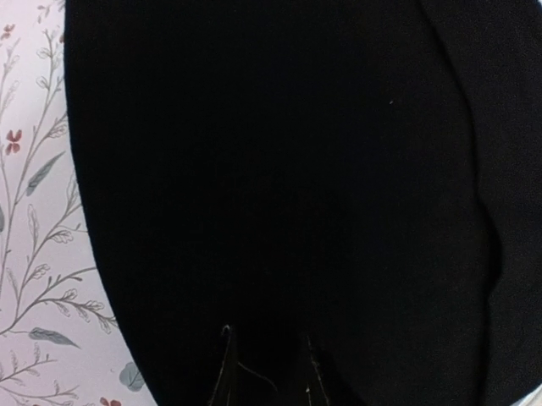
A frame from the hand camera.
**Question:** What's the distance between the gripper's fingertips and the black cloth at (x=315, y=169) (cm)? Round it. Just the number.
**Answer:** 7

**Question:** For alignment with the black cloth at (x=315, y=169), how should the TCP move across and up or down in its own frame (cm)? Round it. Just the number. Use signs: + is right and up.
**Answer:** (2, 5)

